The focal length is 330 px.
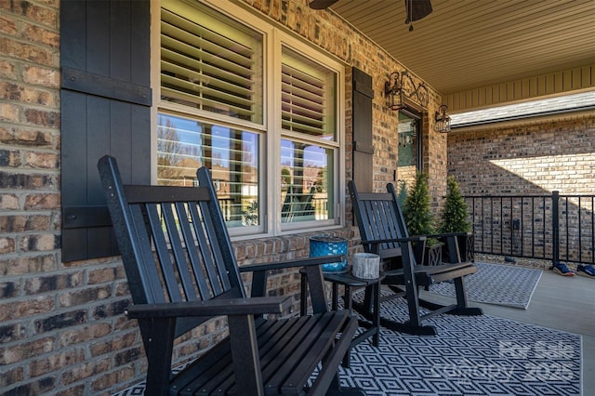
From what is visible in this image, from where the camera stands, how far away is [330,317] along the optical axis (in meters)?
1.42

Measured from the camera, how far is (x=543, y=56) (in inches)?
160

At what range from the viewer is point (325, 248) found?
210cm

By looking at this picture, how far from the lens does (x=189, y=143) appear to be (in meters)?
2.15

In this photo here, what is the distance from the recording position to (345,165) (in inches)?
133

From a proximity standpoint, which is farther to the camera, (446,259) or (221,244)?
(446,259)

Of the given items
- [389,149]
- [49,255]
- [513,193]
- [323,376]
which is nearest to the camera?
[323,376]

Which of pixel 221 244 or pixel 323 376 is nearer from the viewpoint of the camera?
pixel 323 376

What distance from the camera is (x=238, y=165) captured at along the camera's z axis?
2.46m

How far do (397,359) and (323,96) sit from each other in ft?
7.87

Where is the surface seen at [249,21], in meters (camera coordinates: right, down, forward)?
(-0.35, -1.29, 2.44)

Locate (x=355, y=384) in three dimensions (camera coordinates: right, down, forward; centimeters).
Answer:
(30, 97, 174)

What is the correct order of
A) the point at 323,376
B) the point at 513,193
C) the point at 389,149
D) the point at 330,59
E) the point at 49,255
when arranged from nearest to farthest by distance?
the point at 323,376 < the point at 49,255 < the point at 330,59 < the point at 389,149 < the point at 513,193

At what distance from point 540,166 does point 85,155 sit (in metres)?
8.32

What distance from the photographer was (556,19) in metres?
3.27

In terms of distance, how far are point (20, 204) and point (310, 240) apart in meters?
1.49

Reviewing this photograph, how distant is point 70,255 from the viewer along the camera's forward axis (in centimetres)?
147

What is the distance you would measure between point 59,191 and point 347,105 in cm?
262

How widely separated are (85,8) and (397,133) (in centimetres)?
363

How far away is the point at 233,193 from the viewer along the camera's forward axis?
2.43 m

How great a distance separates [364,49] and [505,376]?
3.20 metres

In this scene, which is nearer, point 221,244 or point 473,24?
point 221,244

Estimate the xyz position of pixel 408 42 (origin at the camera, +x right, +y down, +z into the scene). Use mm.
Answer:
(1241, -1740, 3740)
